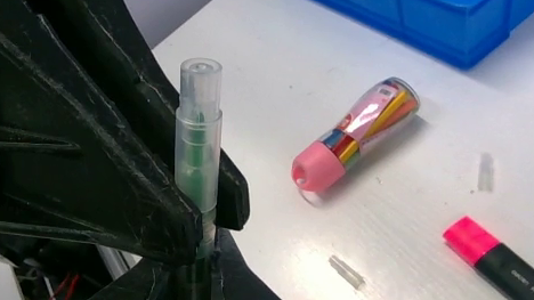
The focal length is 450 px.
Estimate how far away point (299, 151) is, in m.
0.473
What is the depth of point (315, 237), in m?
0.412
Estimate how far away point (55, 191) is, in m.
0.116
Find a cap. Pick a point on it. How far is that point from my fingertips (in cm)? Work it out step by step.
Where the fingertips would meet: pixel (196, 238), depth: about 14.9 cm
Cap: pixel (467, 237), depth: about 34.0 cm
Ahead = object depth - fingertip depth = 34.0 - 14.9 = 19.1 cm
Right of the fingertips: about 19.9 cm
Down from the fingertips: about 2.5 cm
Total distance = sqrt(ahead^2 + right^2 + down^2) = sqrt(19.1^2 + 19.9^2 + 2.5^2) = 27.7 cm
